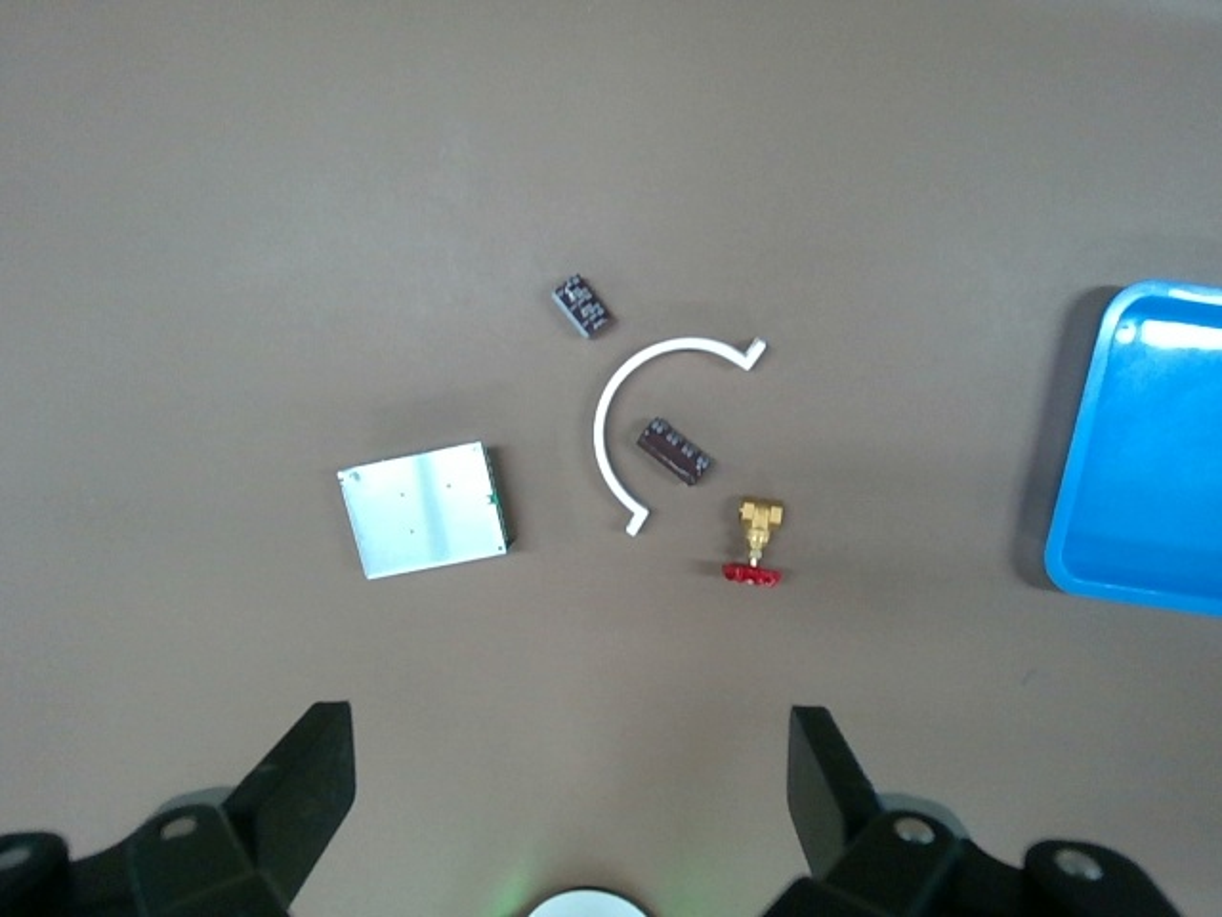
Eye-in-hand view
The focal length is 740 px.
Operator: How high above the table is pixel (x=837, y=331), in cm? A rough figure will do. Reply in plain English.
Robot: It's 0 cm up.
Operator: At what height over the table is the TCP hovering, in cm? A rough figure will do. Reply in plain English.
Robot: The drop is 50 cm.
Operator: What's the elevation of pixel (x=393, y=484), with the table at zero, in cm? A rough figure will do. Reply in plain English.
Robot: It's 3 cm up.
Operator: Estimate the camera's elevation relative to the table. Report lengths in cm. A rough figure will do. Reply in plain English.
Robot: It's 65 cm up.
